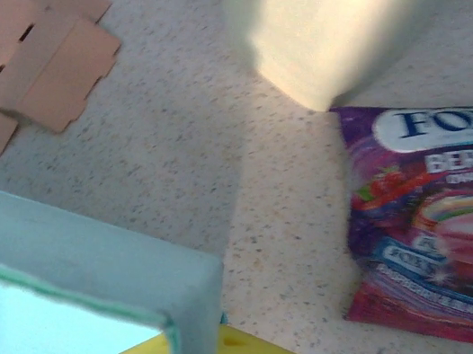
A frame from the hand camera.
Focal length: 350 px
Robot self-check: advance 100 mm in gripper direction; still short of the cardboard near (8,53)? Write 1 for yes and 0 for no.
1

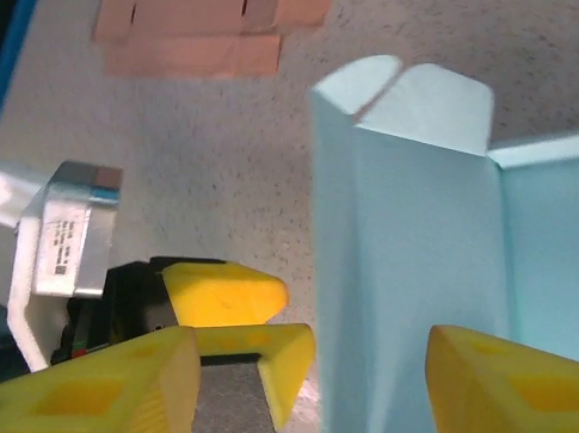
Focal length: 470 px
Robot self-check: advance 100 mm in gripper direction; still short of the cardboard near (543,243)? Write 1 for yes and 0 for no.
1

